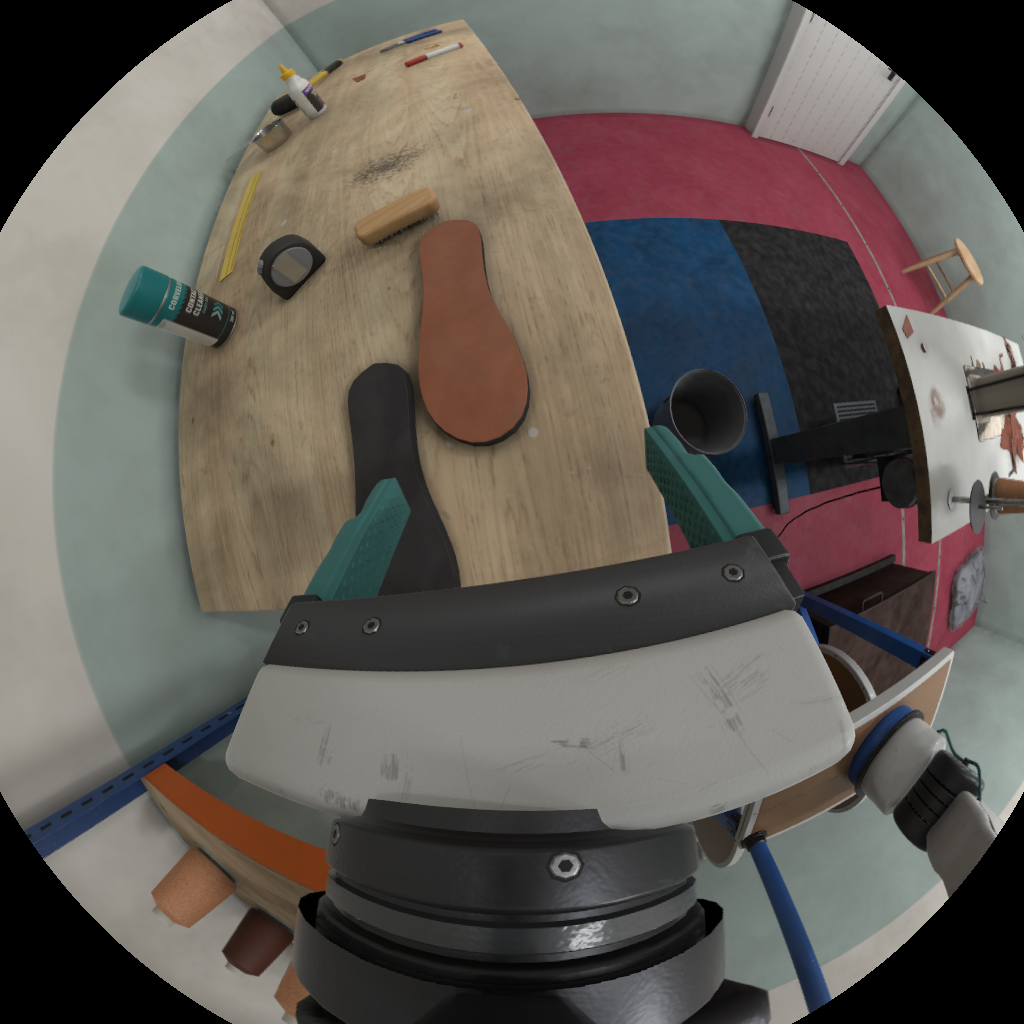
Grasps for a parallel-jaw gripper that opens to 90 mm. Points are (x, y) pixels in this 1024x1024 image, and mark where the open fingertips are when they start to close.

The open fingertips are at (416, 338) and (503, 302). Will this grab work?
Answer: Yes

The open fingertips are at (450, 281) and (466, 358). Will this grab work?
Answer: No

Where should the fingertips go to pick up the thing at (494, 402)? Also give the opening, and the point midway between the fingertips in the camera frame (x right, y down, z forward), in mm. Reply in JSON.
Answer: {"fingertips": [[414, 337], [506, 303]], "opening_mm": 90, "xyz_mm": [-48, -175, 285]}

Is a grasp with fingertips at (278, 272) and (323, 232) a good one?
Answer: No

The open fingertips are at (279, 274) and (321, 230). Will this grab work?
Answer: No

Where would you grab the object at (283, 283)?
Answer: [[264, 291], [314, 237]]

